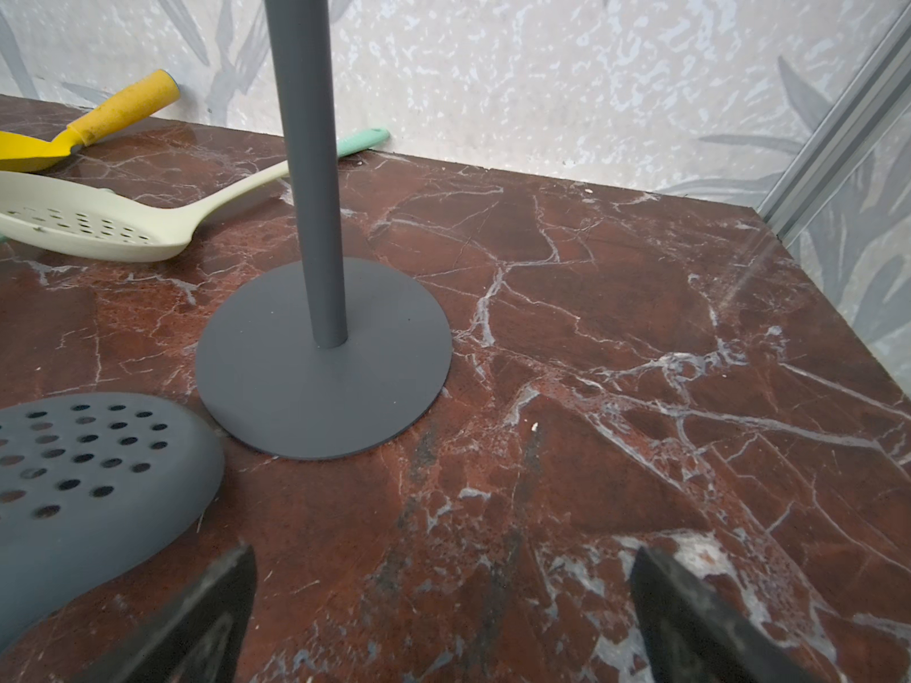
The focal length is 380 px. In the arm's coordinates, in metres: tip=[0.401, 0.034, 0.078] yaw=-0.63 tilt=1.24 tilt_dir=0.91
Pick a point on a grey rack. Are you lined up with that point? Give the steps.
Grey rack: at (321, 354)
Spot straight below the gripper: (424, 626)
Offset right in the image ≈ -0.062 m
Offset up in the image ≈ 0.114 m
Image right, in the arm's axes = (cos(yaw), sin(yaw)) = (cos(-0.63), sin(-0.63)) = (0.808, -0.589)
Image up, in the arm's axes = (-sin(yaw), cos(yaw)) = (0.589, 0.808)
Move = offset right · image right + offset up · image up = -0.062 · (0.808, -0.589) + 0.114 · (0.589, 0.808) = (0.017, 0.129) m
Target = tip + move = (0.401, 0.034) + (0.017, 0.129) = (0.418, 0.163) m
Distance to move = √(0.017² + 0.129²) = 0.130 m
Lined up (within 0.02 m)? 0.130 ≥ 0.02, so no
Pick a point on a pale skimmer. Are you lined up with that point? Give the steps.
Pale skimmer: at (77, 219)
Spot straight below the gripper: (424, 626)
Offset right in the image ≈ -0.225 m
Offset up in the image ≈ 0.187 m
Image right, in the arm's axes = (cos(yaw), sin(yaw)) = (cos(-0.63), sin(-0.63)) = (0.808, -0.589)
Image up, in the arm's axes = (-sin(yaw), cos(yaw)) = (0.589, 0.808)
Move = offset right · image right + offset up · image up = -0.225 · (0.808, -0.589) + 0.187 · (0.589, 0.808) = (-0.072, 0.284) m
Target = tip + move = (0.401, 0.034) + (-0.072, 0.284) = (0.329, 0.318) m
Distance to move = √((-0.072)² + 0.284²) = 0.293 m
Lined up (within 0.02 m)? 0.293 ≥ 0.02, so no
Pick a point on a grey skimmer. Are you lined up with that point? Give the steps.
Grey skimmer: at (25, 490)
Spot straight below the gripper: (424, 626)
Offset right in the image ≈ -0.124 m
Offset up in the image ≈ 0.020 m
Image right, in the arm's axes = (cos(yaw), sin(yaw)) = (cos(-0.63), sin(-0.63)) = (0.808, -0.589)
Image up, in the arm's axes = (-sin(yaw), cos(yaw)) = (0.589, 0.808)
Move = offset right · image right + offset up · image up = -0.124 · (0.808, -0.589) + 0.020 · (0.589, 0.808) = (-0.088, 0.089) m
Target = tip + move = (0.401, 0.034) + (-0.088, 0.089) = (0.313, 0.123) m
Distance to move = √((-0.088)² + 0.089²) = 0.125 m
Lined up (within 0.02 m)? 0.125 ≥ 0.02, so no
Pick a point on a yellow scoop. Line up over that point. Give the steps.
Yellow scoop: at (25, 148)
Spot straight below the gripper: (424, 626)
Offset right in the image ≈ -0.335 m
Offset up in the image ≈ 0.289 m
Image right, in the arm's axes = (cos(yaw), sin(yaw)) = (cos(-0.63), sin(-0.63)) = (0.808, -0.589)
Image up, in the arm's axes = (-sin(yaw), cos(yaw)) = (0.589, 0.808)
Move = offset right · image right + offset up · image up = -0.335 · (0.808, -0.589) + 0.289 · (0.589, 0.808) = (-0.100, 0.431) m
Target = tip + move = (0.401, 0.034) + (-0.100, 0.431) = (0.301, 0.465) m
Distance to move = √((-0.100)² + 0.431²) = 0.442 m
Lined up already (within 0.02 m)? 0.442 ≥ 0.02, so no
